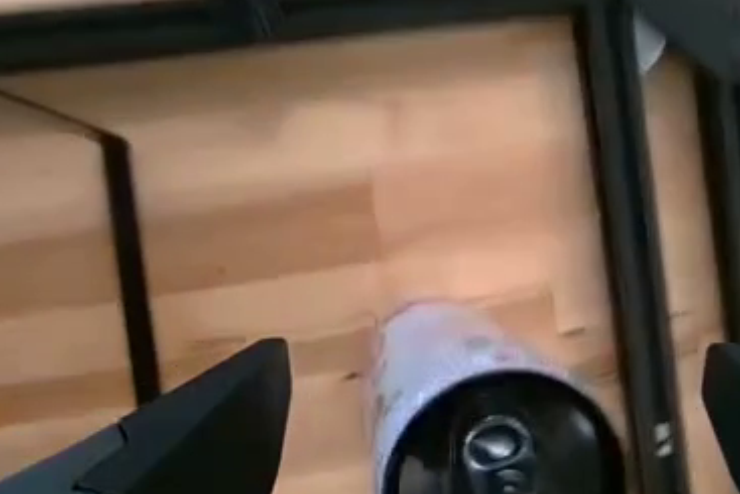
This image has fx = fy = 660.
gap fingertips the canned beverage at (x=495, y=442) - 40 millimeters
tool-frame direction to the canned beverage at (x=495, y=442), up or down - down
